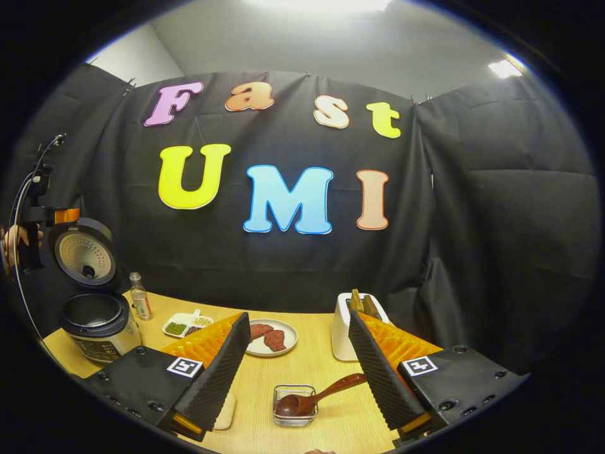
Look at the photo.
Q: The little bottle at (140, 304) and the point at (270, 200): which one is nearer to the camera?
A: For the little bottle at (140, 304) versus the point at (270, 200), closer to the camera is the little bottle at (140, 304).
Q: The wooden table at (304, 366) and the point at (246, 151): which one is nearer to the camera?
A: For the wooden table at (304, 366) versus the point at (246, 151), closer to the camera is the wooden table at (304, 366).
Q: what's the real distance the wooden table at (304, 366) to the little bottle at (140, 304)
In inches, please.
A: Between the wooden table at (304, 366) and the little bottle at (140, 304), the distance is 21.8 in.
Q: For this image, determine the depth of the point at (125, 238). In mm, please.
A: The distance between the lens and the point at (125, 238) is 654 mm.
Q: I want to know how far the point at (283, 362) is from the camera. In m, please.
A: The point at (283, 362) is at a depth of 0.421 m.
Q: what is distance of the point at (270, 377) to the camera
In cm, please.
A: Seen from the camera, the point at (270, 377) lies at a depth of 35.6 cm.
